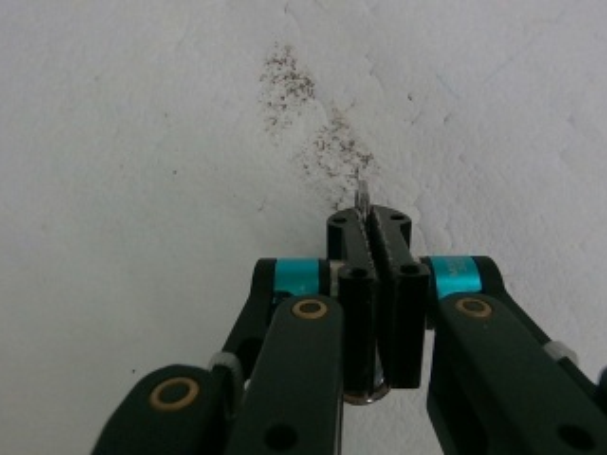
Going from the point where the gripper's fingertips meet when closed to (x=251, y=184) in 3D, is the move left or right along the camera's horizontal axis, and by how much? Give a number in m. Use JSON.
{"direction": "left", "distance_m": 0.030}

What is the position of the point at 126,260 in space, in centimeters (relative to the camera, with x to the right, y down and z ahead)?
(-5.4, 1.0, 12.9)

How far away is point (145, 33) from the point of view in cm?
13.2

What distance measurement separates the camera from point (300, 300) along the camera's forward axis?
0.248 ft

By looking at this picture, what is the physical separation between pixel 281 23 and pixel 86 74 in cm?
6.4

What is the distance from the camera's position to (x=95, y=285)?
12.9 cm

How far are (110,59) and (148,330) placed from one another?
86mm

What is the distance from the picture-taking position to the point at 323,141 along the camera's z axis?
12.7cm

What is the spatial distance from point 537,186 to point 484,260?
0.054 metres

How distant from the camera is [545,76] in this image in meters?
0.125

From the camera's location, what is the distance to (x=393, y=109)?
12.7 cm

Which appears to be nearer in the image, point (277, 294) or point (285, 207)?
point (277, 294)

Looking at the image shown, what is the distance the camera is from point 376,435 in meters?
0.123

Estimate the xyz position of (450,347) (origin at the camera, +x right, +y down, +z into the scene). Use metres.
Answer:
(0.024, 0.020, 0.066)

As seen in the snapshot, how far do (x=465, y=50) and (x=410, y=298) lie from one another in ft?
0.295

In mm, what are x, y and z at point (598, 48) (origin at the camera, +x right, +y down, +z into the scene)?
(93, -57, 125)

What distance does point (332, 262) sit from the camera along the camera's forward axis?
3.61 inches

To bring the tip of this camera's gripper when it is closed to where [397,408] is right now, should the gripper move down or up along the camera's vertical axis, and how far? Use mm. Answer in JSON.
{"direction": "down", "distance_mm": 48}

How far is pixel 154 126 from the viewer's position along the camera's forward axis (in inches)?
5.13

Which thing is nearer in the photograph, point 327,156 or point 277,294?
point 277,294

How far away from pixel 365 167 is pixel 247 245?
0.043 metres

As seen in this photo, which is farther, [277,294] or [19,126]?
[19,126]

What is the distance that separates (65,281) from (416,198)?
111 millimetres

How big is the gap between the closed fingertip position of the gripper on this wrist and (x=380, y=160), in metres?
0.032

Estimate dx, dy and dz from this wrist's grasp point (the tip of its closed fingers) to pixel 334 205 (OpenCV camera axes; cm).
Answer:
(-0.4, -1.3, 1.5)
